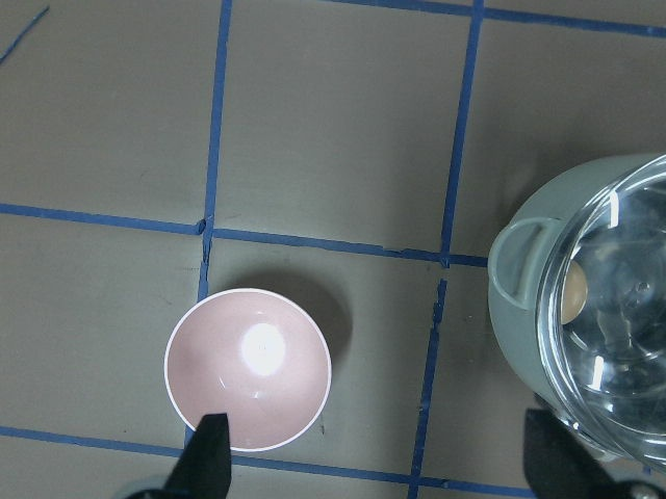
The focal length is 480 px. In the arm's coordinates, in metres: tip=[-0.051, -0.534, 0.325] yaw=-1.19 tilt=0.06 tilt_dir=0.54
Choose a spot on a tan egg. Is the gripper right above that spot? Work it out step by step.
Tan egg: at (574, 295)
Where the gripper would land: (354, 291)
Error right in the image ≈ 0.186 m
Error up in the image ≈ 0.003 m
Image right, in the arm's axes = (cos(yaw), sin(yaw)) = (cos(-1.19), sin(-1.19)) = (0.372, -0.928)
Image up, in the arm's axes = (-sin(yaw), cos(yaw)) = (0.928, 0.372)
Move = error right · image right + error up · image up = 0.186 · (0.372, -0.928) + 0.003 · (0.928, 0.372) = (0.072, -0.171) m
Goal = tip + move = (-0.051, -0.534) + (0.072, -0.171) = (0.021, -0.705) m
Length of the move = √(0.072² + (-0.171)²) = 0.186 m
Lined up (within 0.02 m)? 0.186 ≥ 0.02, so no
